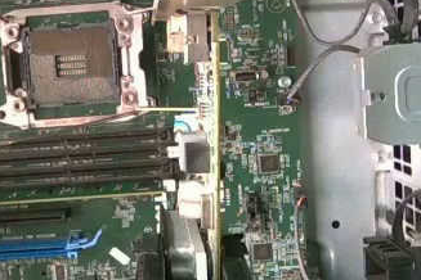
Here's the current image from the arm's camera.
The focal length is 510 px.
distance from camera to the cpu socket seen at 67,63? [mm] Maybe 320mm.
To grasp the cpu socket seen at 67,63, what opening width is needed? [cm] Close to 8.6cm.
